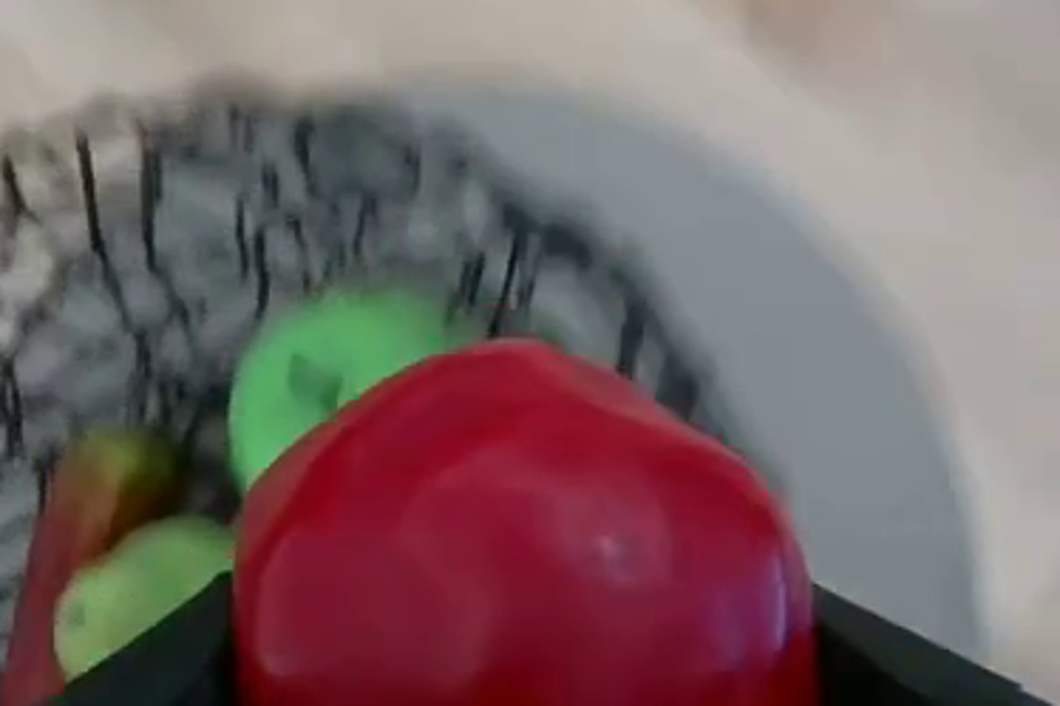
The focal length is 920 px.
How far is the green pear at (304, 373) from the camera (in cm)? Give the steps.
Actual size ≈ 7.0 cm
Opposite edges: (230, 423), (426, 293)
Size in pixels = √((426 - 230)² + (423 - 293)²) = 235 px
Depth = focal length · actual size / size in pixels = 920 · 7.0 / 235 = 27.4 cm
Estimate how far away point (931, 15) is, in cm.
30.8
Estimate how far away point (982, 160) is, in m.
0.302
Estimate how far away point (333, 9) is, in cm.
35.7
